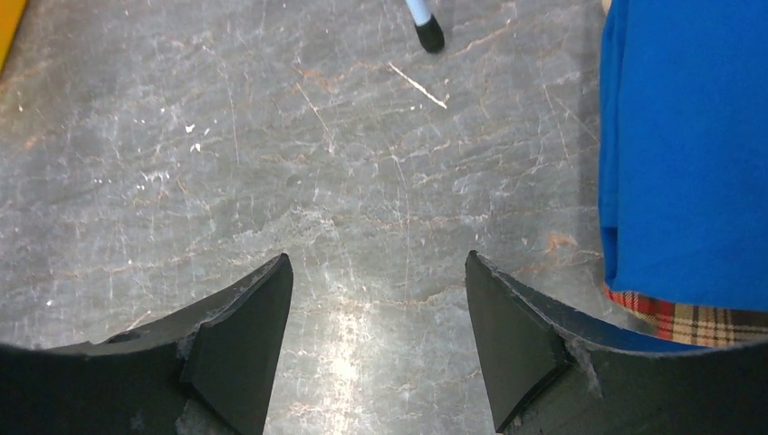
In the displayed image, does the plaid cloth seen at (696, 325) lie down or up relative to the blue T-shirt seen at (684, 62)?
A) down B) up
A
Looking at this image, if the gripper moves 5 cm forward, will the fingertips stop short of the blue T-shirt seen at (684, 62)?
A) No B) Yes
B
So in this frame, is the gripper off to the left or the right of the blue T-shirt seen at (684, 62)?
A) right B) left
B
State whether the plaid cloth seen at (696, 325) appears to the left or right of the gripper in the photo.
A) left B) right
B
